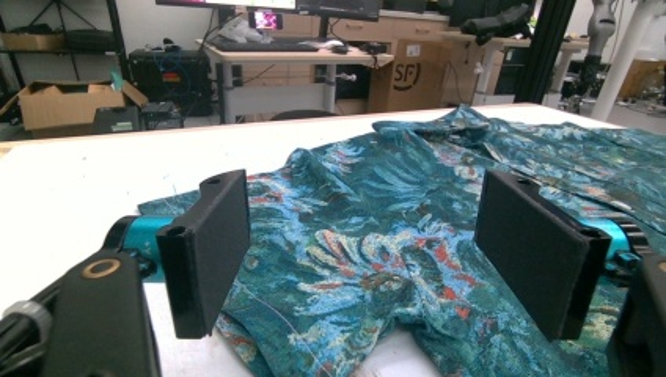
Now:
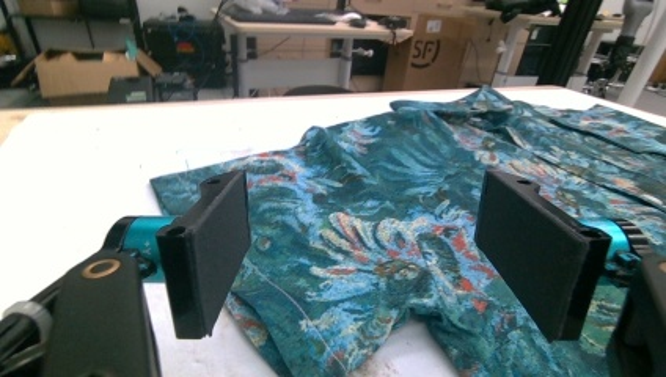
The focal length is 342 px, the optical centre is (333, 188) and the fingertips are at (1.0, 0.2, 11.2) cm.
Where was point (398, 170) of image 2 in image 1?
[381, 187]
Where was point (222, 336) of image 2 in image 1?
[211, 355]
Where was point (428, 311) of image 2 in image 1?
[412, 319]
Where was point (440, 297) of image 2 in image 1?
[424, 305]
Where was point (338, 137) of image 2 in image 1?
[322, 158]
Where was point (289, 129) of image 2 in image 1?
[275, 152]
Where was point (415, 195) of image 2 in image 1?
[398, 210]
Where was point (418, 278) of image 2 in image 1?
[402, 289]
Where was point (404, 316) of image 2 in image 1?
[389, 325]
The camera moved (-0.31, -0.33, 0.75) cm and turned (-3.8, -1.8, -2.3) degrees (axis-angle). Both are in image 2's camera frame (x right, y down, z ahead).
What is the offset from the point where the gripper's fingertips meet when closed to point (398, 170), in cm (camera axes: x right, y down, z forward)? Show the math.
Same point in image 1: (381, 187)
Lens distortion: small
Without the rotation = (381, 187) rotated by (3.8, 1.8, 2.3) degrees = (393, 166)
Disparity in x = 393 - 398 = -5 px, too small to triangulate
Depth by eye: about 28.2 cm
Right of the camera = (x - centre x) * depth / focal length = (398 - 333) * 28.2 / 342 = 5.4 cm
Down from the camera = (y - centre y) * depth / focal length = (170 - 188) * 28.2 / 342 = -1.5 cm
From the fingertips = (right, down, depth) - fingertips = (5.4, -1.5, 28.2) - (1.0, 0.2, 11.2) = (4.4, -1.7, 17.0) cm
Between the fingers? no
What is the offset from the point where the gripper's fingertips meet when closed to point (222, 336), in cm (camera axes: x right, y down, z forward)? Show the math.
Same point in image 1: (211, 355)
Lens distortion: small
Without the rotation = (211, 355) rotated by (3.8, 1.8, 2.3) degrees = (220, 322)
Disparity in y = 322 - 336 = -14 px
Pixels from centre = 322 - 188 = 134 px
Depth = (focal length * move down - pixels from centre * move ahead) / disparity = (342 * (-0.33) - 134 * 0.75) / (-14) = (-112.86 - 100.5) / (-14) = -213.36 / (-14) = 15.2 cm
Right of the camera = (x - centre x) * depth / focal length = (222 - 333) * 15.2 / 342 = -4.9 cm
Down from the camera = (y - centre y) * depth / focal length = (336 - 188) * 15.2 / 342 = 6.6 cm
From the fingertips = (right, down, depth) - fingertips = (-4.9, 6.6, 15.2) - (1.0, 0.2, 11.2) = (-5.9, 6.4, 4.0) cm
Between the fingers? no
